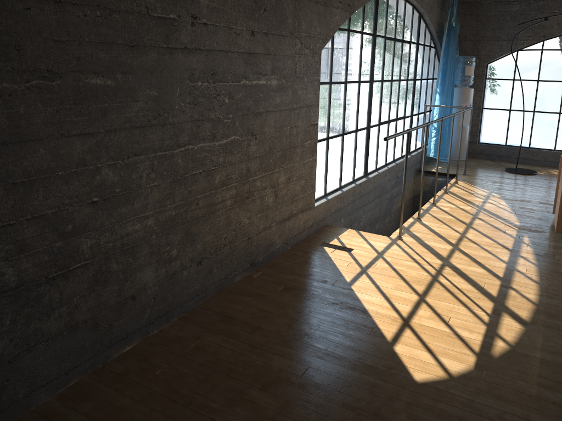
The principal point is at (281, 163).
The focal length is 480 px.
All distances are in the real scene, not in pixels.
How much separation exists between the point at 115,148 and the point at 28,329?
0.73 metres

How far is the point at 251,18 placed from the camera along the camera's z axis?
2685 mm

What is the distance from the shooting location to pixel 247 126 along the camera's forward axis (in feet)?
9.12

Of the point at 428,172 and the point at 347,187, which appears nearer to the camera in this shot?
the point at 347,187

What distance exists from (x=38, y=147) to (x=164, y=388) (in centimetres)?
105

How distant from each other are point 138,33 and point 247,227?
4.46 ft

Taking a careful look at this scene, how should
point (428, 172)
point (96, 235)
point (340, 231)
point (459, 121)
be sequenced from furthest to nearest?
point (459, 121), point (428, 172), point (340, 231), point (96, 235)

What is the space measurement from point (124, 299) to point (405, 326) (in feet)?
4.48

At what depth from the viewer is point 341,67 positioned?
96.7 ft

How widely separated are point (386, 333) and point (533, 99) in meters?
20.5

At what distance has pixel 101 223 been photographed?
6.42 feet

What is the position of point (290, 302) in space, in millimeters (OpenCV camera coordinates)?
(49, 759, 2647)

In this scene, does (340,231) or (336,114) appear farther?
(336,114)

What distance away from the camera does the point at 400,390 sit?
1946mm

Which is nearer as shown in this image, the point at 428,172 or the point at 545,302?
the point at 545,302

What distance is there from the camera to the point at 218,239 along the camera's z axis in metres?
2.67

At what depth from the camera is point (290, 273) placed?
3010mm

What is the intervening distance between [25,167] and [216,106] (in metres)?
1.06

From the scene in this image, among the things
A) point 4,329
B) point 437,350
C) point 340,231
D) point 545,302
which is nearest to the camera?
point 4,329

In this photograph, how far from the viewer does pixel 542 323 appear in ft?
8.20

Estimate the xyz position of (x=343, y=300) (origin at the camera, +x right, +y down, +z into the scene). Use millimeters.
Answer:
(346, 759, 2690)

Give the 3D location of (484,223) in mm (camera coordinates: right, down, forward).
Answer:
(1723, 513, 4104)

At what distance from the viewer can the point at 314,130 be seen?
3.54 metres
